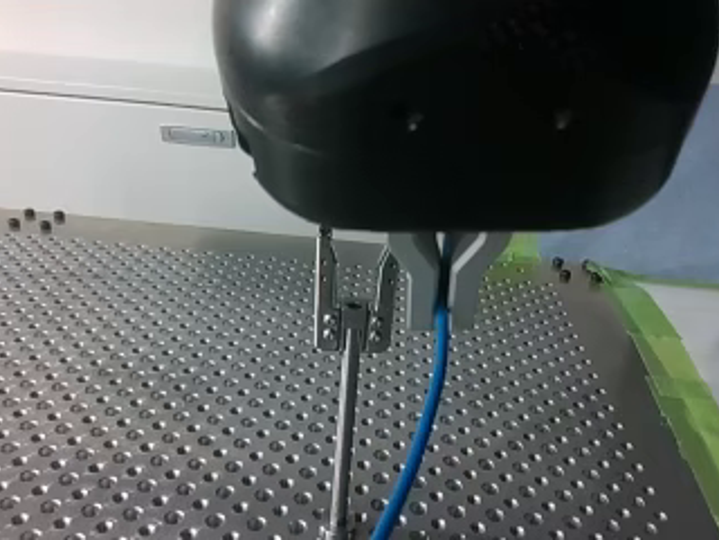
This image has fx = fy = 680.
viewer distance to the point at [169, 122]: 1.116 m
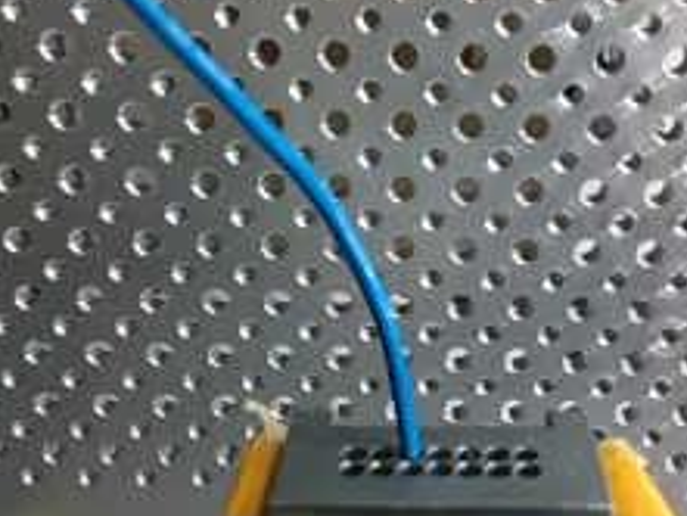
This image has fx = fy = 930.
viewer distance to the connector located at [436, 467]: 0.117 m
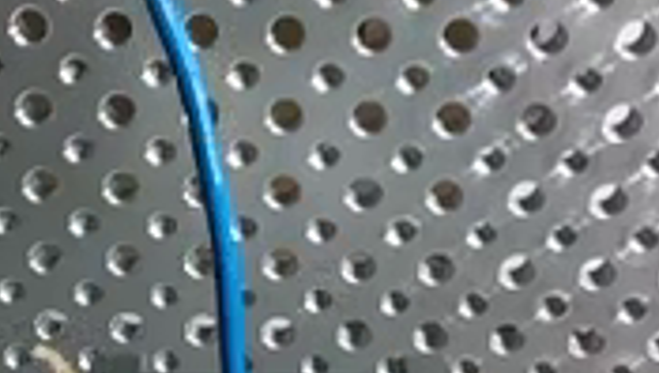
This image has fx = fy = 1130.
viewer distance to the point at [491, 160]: 0.283 m
